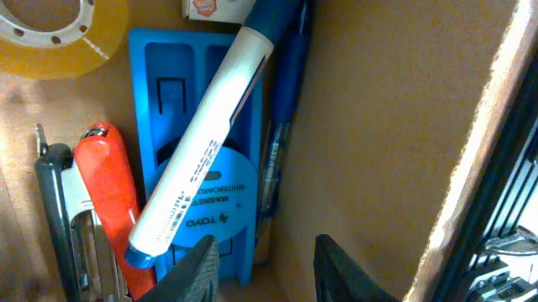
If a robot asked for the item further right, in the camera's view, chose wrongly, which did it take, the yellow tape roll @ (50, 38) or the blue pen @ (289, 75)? the yellow tape roll
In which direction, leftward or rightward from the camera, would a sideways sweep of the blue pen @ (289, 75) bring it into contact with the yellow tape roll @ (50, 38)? leftward
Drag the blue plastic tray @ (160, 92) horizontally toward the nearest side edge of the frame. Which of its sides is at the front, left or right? left
